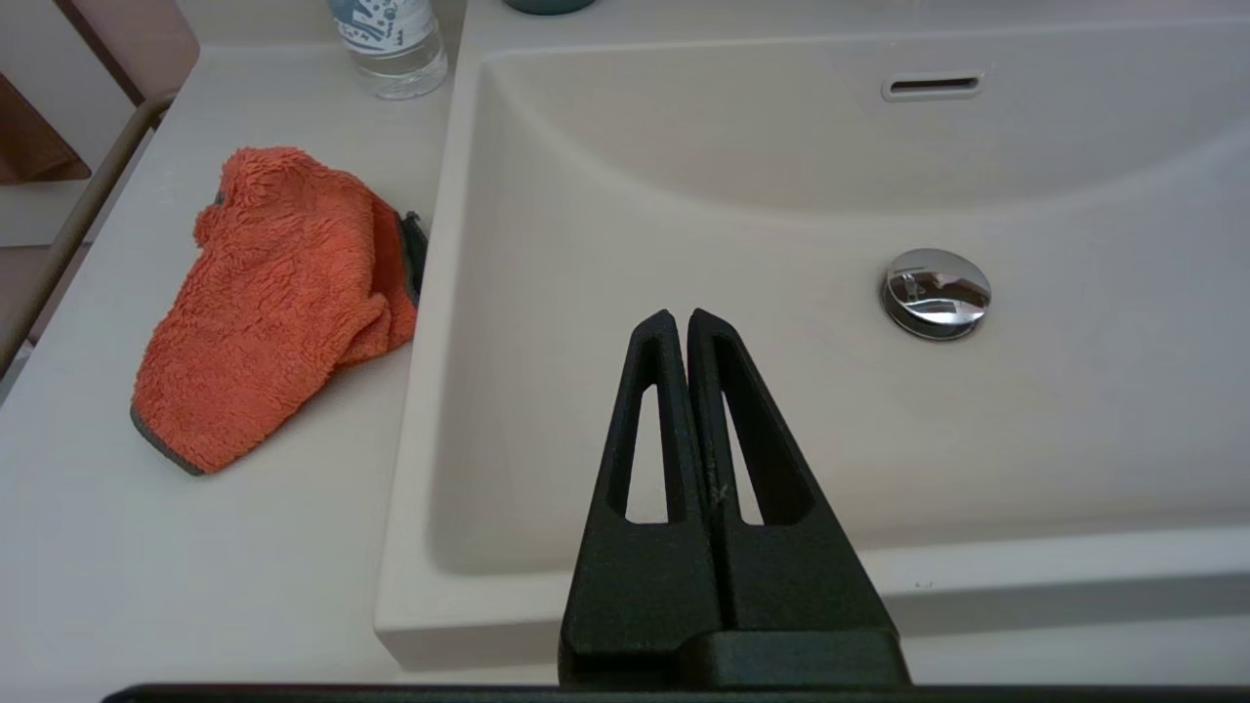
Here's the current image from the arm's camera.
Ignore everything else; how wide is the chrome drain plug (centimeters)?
6.6 cm
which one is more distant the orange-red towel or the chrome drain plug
the chrome drain plug
